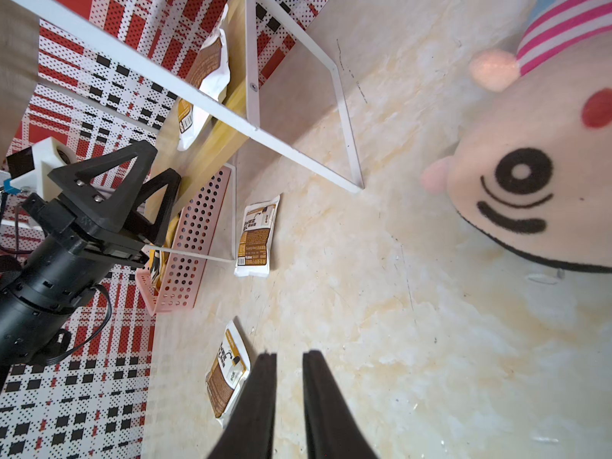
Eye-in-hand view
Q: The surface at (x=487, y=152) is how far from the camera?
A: 150 mm
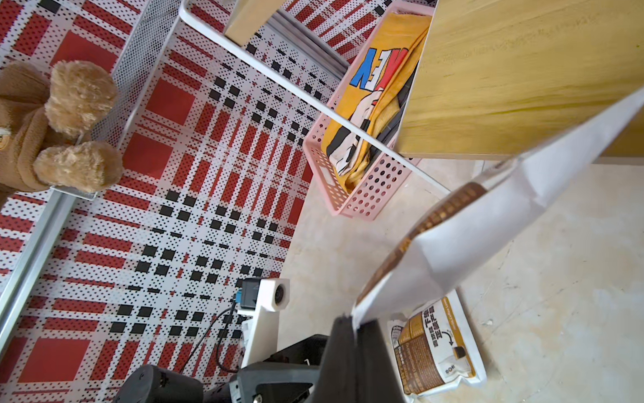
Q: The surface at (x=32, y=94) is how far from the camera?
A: 453 mm
